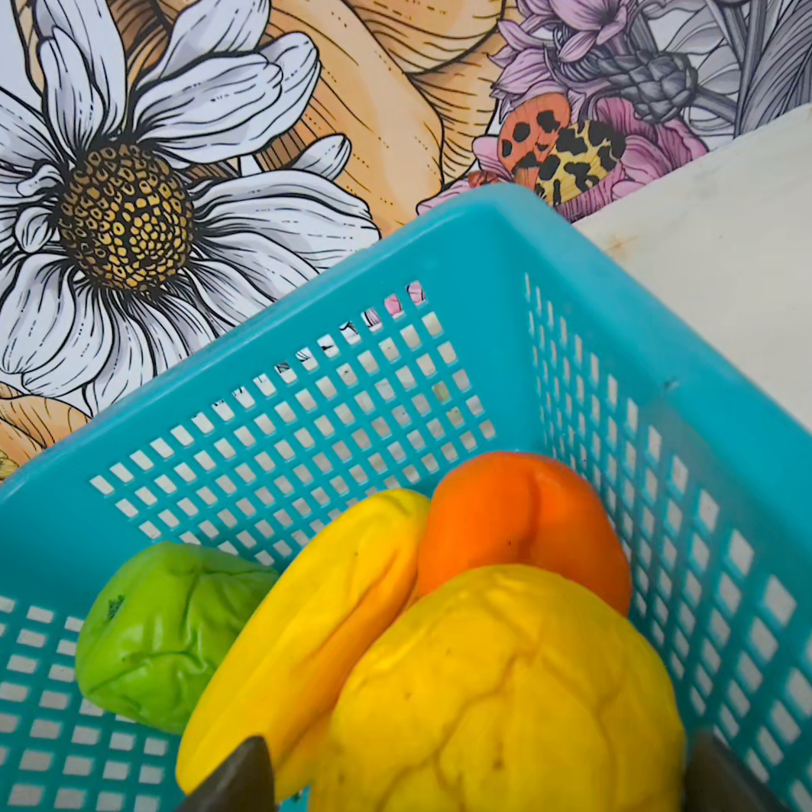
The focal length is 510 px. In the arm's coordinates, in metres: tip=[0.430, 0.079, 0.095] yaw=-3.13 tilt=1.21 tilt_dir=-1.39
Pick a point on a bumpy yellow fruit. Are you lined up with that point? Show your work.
Bumpy yellow fruit: pixel (505, 752)
Where the gripper would land if lowered straight down: (472, 763)
Error right in the image ≈ 0.013 m
Error up in the image ≈ -0.004 m
Image right, in the arm's axes = (cos(yaw), sin(yaw)) = (cos(-3.13), sin(-3.13)) = (-1.000, -0.012)
Image up, in the arm's axes = (-sin(yaw), cos(yaw)) = (0.012, -1.000)
Move = error right * image right + error up * image up = 0.013 * (-1.000, -0.012) + (-0.004) * (0.012, -1.000) = (-0.013, 0.004) m
Goal = tip + move = (0.430, 0.079) + (-0.013, 0.004) = (0.417, 0.083) m
Distance to move = sqrt((-0.013)^2 + 0.004^2) = 0.014 m
Lined up (within 0.02 m)? 0.014 < 0.02, so yes
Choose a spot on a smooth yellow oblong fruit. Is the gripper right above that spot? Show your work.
Smooth yellow oblong fruit: pixel (342, 590)
Where the gripper would land if lowered straight down: (472, 763)
Error right in the image ≈ -0.068 m
Error up in the image ≈ 0.067 m
Image right, in the arm's axes = (cos(yaw), sin(yaw)) = (cos(-3.13), sin(-3.13)) = (-1.000, -0.012)
Image up, in the arm's axes = (-sin(yaw), cos(yaw)) = (0.012, -1.000)
Move = error right * image right + error up * image up = -0.068 * (-1.000, -0.012) + 0.067 * (0.012, -1.000) = (0.069, -0.066) m
Goal = tip + move = (0.430, 0.079) + (0.069, -0.066) = (0.499, 0.013) m
Distance to move = sqrt(0.069^2 + (-0.066)^2) = 0.095 m
Lined up (within 0.02 m)? 0.095 >= 0.02, so no
